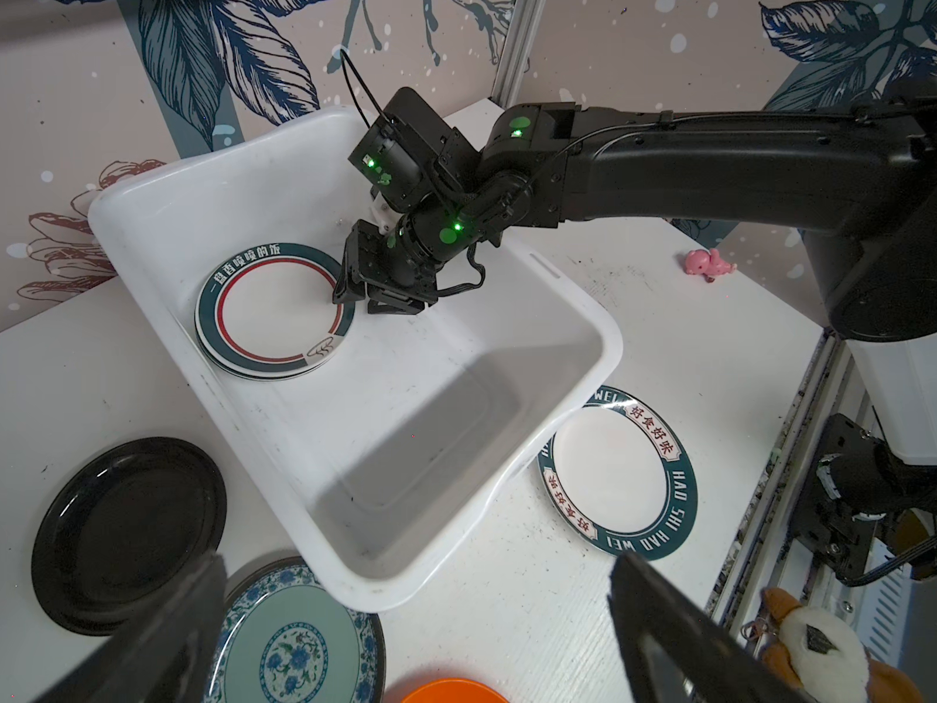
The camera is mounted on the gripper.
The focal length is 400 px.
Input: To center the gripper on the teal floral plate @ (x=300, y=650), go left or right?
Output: left
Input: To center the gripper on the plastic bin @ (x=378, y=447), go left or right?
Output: left
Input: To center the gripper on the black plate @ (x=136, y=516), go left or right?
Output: left
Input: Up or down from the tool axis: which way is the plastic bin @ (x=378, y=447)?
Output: down
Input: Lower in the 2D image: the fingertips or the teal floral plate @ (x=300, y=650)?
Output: The teal floral plate @ (x=300, y=650)
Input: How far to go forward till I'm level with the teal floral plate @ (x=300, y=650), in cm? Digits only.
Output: 12.8
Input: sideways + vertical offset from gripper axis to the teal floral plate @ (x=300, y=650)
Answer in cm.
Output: left by 9.5 / down by 27.7
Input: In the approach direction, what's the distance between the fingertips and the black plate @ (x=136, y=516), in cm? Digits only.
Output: 19.8
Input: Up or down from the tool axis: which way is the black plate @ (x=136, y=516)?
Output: down
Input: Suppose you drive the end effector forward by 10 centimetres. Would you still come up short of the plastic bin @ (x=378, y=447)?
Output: Yes
